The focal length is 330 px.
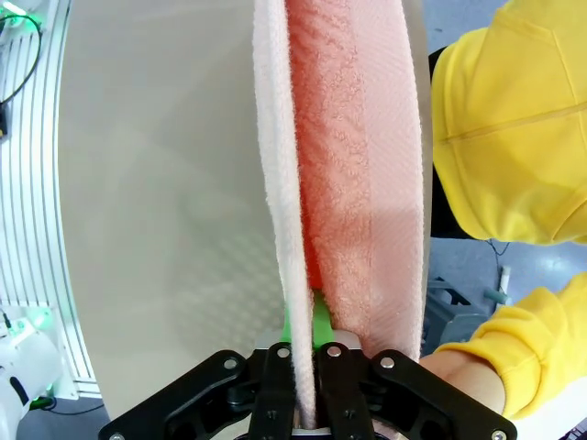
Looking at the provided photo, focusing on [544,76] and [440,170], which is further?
[440,170]

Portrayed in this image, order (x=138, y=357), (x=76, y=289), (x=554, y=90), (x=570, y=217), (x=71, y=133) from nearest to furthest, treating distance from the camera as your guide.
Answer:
(x=554, y=90) < (x=570, y=217) < (x=71, y=133) < (x=76, y=289) < (x=138, y=357)

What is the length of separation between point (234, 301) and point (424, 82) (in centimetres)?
47.1

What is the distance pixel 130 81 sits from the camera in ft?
1.345

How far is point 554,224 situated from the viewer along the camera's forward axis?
0.375 meters

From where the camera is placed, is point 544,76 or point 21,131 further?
point 21,131

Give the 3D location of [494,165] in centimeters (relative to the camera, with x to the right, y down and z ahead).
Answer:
(30.2, -9.2, 43.2)

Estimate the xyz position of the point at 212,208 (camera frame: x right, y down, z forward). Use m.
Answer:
(-0.117, -0.026, 0.463)

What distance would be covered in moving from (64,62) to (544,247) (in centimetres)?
244.0

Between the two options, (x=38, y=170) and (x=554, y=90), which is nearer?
(x=554, y=90)

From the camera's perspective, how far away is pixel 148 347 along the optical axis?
1.559 ft

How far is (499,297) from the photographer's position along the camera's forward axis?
5.317ft

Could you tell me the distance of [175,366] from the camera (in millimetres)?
489

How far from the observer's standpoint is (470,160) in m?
0.479

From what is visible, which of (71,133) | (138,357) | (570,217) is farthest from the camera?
(138,357)

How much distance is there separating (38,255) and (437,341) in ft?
4.354

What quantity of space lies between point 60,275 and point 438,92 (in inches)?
31.99

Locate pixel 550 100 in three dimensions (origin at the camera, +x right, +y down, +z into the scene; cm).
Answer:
(32.7, -16.1, 31.1)

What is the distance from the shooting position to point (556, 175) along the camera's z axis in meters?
0.336

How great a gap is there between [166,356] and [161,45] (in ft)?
1.580

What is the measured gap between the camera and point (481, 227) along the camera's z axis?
0.549 meters

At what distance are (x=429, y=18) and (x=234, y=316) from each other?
1.679 m

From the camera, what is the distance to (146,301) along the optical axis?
46.4cm
